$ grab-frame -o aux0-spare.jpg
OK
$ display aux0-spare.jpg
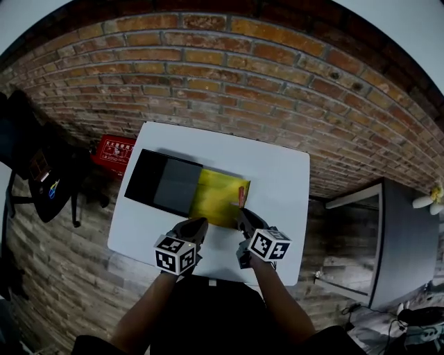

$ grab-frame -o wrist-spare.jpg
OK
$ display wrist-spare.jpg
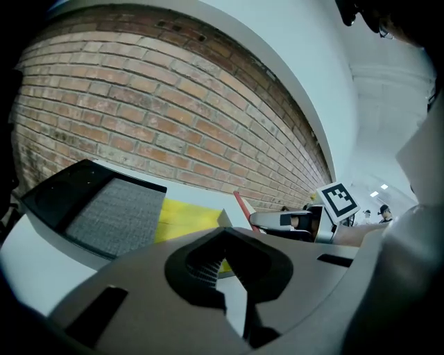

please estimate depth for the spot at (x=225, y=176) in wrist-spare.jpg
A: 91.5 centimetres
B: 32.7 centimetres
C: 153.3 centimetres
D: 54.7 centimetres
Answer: D
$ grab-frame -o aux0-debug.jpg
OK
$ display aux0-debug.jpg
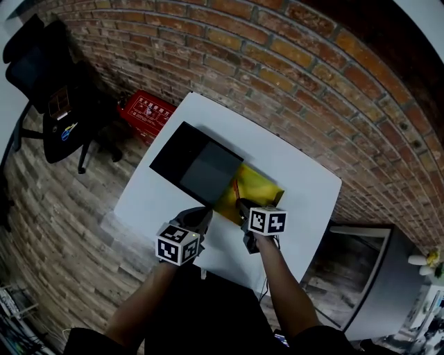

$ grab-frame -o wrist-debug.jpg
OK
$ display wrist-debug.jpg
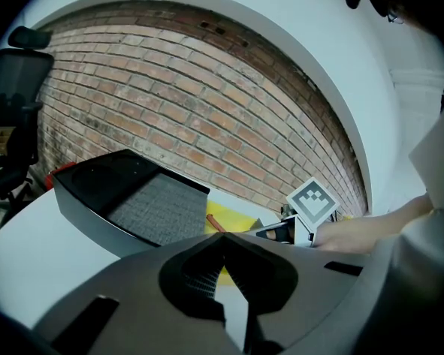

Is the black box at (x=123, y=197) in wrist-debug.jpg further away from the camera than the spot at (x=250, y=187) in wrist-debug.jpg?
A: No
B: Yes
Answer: A
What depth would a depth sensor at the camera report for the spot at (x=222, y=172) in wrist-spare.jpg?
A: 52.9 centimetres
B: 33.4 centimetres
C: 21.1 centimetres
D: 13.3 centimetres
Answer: A
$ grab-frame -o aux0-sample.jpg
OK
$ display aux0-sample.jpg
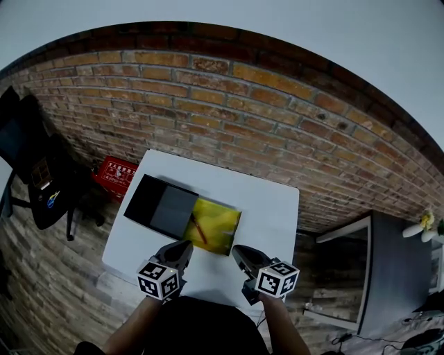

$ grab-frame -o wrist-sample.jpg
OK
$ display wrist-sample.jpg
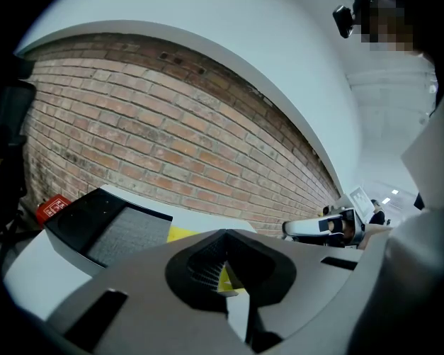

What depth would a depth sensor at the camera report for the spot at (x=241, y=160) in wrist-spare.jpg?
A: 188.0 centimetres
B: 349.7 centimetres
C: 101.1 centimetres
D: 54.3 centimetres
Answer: D
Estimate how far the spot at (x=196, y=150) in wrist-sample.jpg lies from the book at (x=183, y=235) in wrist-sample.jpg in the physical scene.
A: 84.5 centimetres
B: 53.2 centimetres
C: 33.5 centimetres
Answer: C
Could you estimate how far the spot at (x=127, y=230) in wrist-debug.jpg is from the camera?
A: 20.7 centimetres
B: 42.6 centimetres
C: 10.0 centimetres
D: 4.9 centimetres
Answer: C
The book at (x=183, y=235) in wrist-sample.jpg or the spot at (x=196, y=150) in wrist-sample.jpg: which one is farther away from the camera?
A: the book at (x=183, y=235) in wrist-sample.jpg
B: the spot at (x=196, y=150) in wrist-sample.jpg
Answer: B
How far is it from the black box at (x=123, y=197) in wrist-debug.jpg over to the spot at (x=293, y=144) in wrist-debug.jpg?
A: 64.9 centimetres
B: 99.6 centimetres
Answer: A
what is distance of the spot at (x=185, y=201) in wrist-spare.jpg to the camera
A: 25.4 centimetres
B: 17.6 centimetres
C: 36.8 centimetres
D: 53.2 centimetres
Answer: C
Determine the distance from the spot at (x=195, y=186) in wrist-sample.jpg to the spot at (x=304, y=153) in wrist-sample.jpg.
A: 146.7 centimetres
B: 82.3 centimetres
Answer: B
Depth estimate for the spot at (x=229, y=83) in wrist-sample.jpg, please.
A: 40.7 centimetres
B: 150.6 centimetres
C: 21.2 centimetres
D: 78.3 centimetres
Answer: A
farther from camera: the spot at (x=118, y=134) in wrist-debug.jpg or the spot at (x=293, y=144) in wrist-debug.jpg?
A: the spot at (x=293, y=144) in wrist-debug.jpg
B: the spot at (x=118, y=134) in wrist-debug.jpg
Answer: A
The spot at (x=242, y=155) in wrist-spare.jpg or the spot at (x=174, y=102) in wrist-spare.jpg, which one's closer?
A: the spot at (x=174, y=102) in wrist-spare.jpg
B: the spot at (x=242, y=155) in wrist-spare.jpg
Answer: A
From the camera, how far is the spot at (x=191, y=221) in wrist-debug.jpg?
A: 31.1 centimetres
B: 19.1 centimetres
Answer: B
